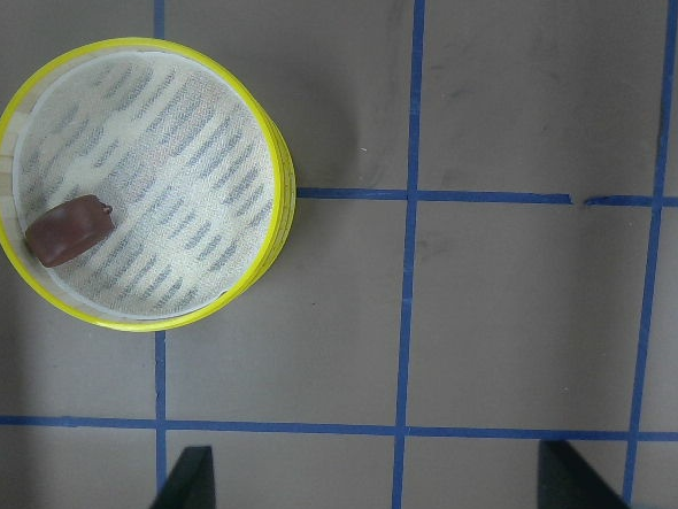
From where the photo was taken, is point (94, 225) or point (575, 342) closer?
point (94, 225)

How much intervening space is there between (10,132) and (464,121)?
38.3 centimetres

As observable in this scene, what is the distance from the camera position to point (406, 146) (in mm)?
505

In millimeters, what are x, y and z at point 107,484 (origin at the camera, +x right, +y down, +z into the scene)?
(-240, 238, 548)

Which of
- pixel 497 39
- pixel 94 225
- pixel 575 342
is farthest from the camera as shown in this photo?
pixel 575 342

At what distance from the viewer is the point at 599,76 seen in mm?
497

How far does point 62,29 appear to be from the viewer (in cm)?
49.3

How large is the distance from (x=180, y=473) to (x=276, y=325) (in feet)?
1.32

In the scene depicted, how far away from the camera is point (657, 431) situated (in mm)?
540

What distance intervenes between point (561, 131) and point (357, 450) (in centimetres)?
37.3

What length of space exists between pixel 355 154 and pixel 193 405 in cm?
29.8

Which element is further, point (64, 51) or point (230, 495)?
point (230, 495)

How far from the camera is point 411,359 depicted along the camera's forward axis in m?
0.53

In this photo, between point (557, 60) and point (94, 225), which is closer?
point (94, 225)

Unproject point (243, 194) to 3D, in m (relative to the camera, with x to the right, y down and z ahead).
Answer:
(-0.077, -0.048, 0.425)

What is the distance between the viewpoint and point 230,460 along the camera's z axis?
544 millimetres

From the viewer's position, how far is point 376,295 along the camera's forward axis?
52.3 cm

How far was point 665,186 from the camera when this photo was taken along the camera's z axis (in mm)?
510

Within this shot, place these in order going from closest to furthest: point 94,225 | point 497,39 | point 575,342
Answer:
point 94,225 → point 497,39 → point 575,342

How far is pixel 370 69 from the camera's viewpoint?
49.6 centimetres

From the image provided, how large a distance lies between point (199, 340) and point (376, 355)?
17.7cm

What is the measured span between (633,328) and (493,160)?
0.719 feet

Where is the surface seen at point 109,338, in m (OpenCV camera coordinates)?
(-0.229, 0.084, 0.529)
